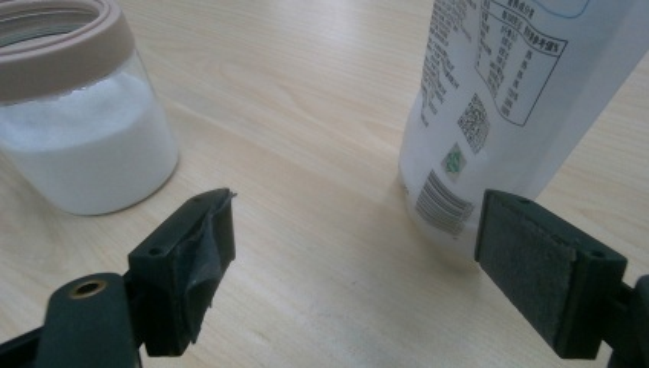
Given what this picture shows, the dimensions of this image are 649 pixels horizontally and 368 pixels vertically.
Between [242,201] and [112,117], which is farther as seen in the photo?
[242,201]

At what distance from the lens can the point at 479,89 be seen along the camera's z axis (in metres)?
0.124

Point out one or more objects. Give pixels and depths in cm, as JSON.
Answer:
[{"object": "pouch", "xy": [496, 98], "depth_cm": 11.1}]

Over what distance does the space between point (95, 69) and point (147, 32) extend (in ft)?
0.892

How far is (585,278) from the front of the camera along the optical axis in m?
0.064

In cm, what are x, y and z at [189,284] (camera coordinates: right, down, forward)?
(-2.9, 2.1, 7.1)

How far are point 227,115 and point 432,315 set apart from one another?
203mm

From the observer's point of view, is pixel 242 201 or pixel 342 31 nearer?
pixel 242 201

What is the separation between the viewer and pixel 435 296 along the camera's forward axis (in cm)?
15.5

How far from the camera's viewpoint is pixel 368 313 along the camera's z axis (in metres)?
0.151

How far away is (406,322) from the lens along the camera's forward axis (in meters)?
0.147

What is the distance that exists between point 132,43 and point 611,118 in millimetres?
324

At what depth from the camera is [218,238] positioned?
85 mm

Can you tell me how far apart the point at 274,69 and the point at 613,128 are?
27.3cm

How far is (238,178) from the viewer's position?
214mm

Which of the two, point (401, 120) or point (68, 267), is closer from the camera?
point (68, 267)

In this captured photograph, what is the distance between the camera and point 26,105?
141mm

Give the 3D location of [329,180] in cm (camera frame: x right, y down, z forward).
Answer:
(0.4, -0.3, 21.1)
